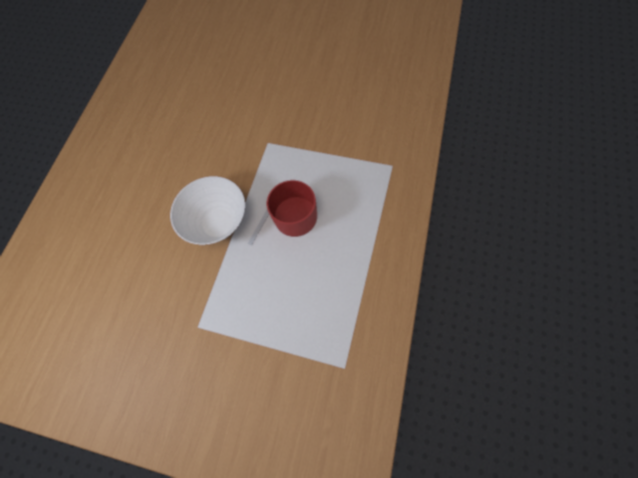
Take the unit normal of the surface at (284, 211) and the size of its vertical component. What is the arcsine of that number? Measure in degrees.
roughly 90°

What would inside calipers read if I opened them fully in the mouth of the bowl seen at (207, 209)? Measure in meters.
roughly 0.174 meters

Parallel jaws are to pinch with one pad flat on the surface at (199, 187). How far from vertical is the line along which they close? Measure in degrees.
roughly 62°

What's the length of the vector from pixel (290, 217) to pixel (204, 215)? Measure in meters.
roughly 0.223 meters

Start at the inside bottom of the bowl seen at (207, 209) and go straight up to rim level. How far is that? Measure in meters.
roughly 0.077 meters

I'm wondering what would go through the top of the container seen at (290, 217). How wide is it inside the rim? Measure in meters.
roughly 0.108 meters

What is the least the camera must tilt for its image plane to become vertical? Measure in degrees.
roughly 67°

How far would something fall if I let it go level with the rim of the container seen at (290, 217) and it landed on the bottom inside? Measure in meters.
roughly 0.075 meters

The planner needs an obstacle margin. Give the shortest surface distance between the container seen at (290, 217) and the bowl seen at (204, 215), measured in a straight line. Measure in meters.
roughly 0.052 meters

